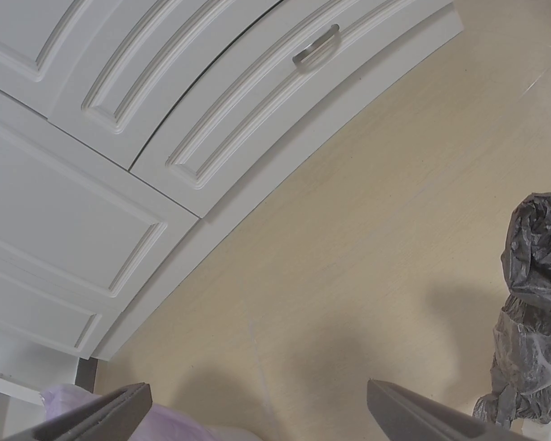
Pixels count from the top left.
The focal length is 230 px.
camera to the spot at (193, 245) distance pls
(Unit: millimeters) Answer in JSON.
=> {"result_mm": 539}
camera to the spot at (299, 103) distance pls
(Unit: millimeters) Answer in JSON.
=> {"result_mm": 430}
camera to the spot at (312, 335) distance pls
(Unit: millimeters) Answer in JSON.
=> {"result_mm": 273}
